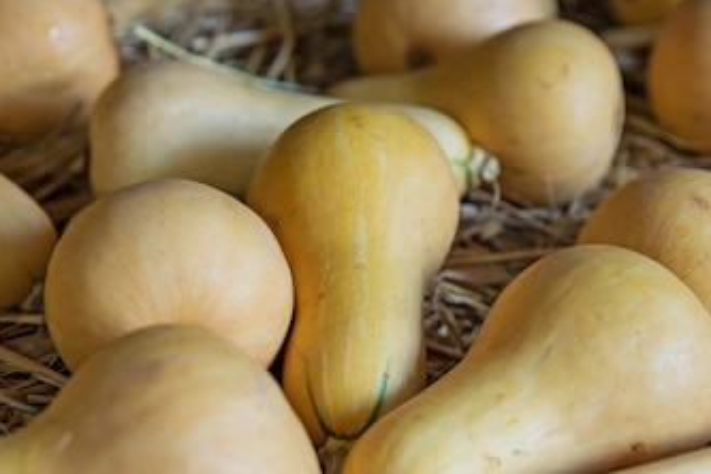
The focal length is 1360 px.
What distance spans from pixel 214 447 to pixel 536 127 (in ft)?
1.33

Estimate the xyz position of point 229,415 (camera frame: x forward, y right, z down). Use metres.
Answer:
(0.57, -0.05, 0.07)

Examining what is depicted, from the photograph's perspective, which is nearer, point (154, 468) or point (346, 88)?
point (154, 468)

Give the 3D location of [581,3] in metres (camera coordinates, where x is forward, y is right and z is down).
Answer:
(1.24, 0.20, -0.21)

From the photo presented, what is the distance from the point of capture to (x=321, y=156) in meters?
0.75

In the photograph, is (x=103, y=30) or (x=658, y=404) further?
(x=103, y=30)

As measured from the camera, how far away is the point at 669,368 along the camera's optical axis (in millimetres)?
653

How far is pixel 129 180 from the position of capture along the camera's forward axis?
835 mm

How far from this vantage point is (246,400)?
0.58 metres

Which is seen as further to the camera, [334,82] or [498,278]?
[334,82]

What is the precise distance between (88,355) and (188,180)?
0.50 feet

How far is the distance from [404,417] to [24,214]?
0.97ft

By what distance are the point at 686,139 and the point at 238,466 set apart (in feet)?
1.86

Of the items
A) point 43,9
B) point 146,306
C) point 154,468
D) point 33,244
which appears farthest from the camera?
point 43,9

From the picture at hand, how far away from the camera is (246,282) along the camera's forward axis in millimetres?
679

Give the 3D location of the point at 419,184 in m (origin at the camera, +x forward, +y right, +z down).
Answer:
(0.77, 0.04, -0.03)

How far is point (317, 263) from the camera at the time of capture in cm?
73

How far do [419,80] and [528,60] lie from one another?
104 millimetres

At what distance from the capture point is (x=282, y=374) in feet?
2.39

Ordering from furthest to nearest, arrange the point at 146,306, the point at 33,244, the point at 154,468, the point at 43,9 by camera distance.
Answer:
the point at 43,9 → the point at 33,244 → the point at 146,306 → the point at 154,468

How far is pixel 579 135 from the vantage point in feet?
2.93

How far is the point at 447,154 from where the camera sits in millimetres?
889

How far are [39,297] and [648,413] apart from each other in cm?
36
